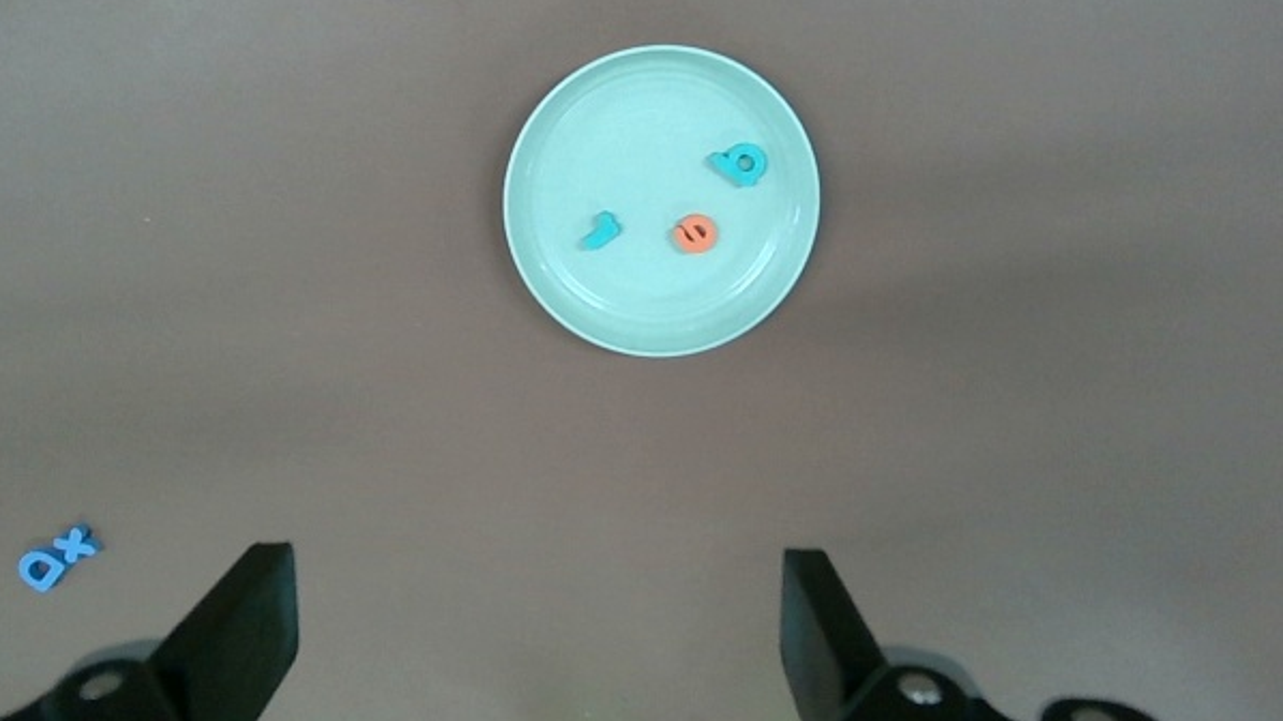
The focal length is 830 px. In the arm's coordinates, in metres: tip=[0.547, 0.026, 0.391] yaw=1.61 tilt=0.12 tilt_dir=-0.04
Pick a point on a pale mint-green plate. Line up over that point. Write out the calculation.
Pale mint-green plate: pixel (618, 142)
Spot straight below the gripper: (584, 216)
Offset right in the image: about 0.023 m
Offset up in the image: about 0.048 m
Image right, in the arm's axes = (cos(yaw), sin(yaw)) = (cos(1.61), sin(1.61)) = (-0.039, 0.999)
Image up, in the arm's axes = (-sin(yaw), cos(yaw)) = (-0.999, -0.039)
Move = offset right * image right + offset up * image up = 0.023 * (-0.039, 0.999) + 0.048 * (-0.999, -0.039) = (-0.049, 0.021) m
Goal = tip + move = (0.547, 0.026) + (-0.049, 0.021) = (0.498, 0.047) m
Distance to move = sqrt((-0.049)^2 + 0.021^2) = 0.053 m
Lined up already (within 0.02 m)? 0.053 >= 0.02, so no
